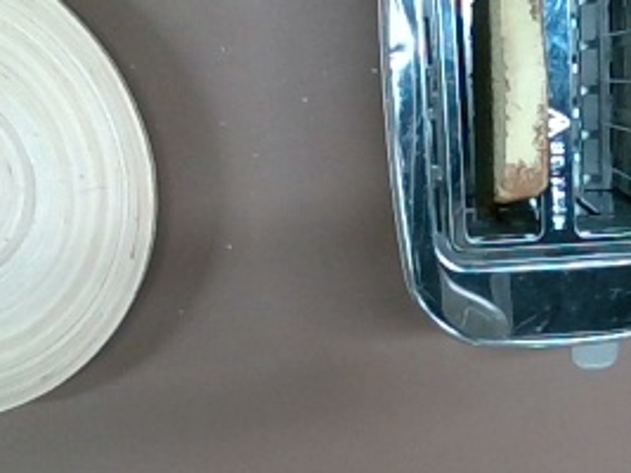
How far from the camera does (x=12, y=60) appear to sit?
601mm

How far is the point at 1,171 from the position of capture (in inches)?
24.63

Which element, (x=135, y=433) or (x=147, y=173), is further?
(x=135, y=433)

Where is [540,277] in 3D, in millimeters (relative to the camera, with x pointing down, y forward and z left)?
(20, 422, -106)

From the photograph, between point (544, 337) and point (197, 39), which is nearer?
point (544, 337)

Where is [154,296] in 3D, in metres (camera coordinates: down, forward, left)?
(0.042, 0.641, 0.106)

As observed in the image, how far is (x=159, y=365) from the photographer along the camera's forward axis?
2.129 ft

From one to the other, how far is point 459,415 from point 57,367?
0.874ft

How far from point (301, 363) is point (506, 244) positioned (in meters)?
0.246

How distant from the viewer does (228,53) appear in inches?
23.92

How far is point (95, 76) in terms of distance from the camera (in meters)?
0.582

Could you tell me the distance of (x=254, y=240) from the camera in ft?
2.053

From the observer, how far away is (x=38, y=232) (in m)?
0.625

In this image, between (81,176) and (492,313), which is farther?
(81,176)

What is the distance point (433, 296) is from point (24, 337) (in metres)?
0.312

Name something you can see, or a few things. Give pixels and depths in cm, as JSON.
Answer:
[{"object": "toaster", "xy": [554, 65], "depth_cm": 40.5}]

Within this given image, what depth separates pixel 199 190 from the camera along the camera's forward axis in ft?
2.051

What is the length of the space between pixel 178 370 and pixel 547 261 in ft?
1.030
